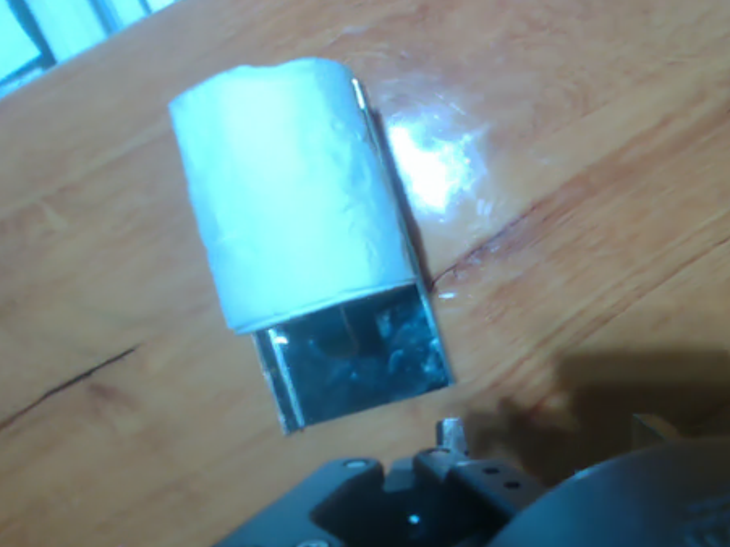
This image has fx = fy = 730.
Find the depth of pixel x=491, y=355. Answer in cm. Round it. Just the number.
42
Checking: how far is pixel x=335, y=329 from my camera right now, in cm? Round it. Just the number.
35
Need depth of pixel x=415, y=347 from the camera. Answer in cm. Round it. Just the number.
42
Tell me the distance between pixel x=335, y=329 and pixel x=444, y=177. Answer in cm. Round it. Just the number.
12
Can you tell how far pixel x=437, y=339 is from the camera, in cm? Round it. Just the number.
42
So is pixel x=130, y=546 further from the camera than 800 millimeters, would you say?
No.
